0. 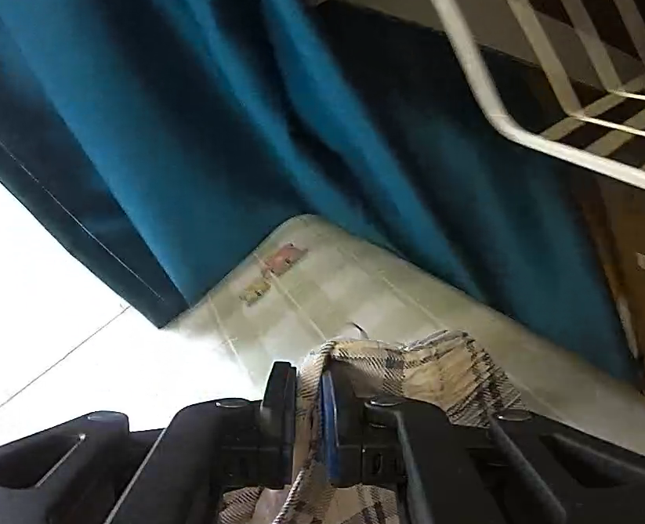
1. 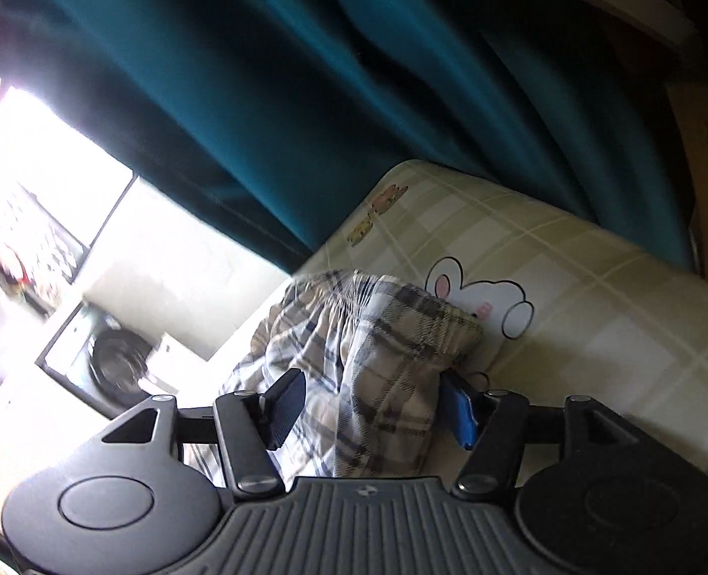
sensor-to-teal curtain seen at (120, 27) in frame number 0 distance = 42.6cm
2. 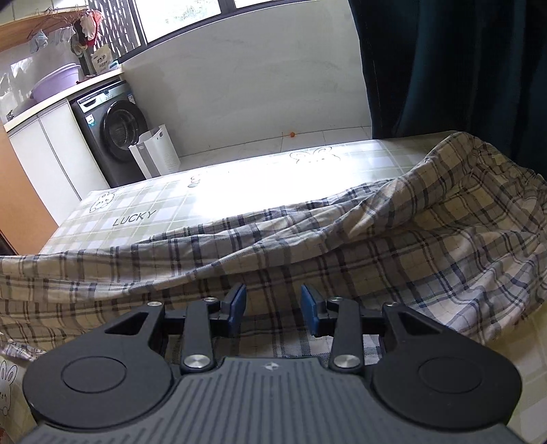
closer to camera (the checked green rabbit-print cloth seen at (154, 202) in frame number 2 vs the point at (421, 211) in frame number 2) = the point at (421, 211) in frame number 2
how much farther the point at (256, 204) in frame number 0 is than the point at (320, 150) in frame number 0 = 13.4cm
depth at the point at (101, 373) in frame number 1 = 175.9cm
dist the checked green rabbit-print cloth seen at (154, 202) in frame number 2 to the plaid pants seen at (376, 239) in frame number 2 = 37.3cm
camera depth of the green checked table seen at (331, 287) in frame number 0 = 49.6cm
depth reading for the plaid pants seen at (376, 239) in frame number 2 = 23.1cm
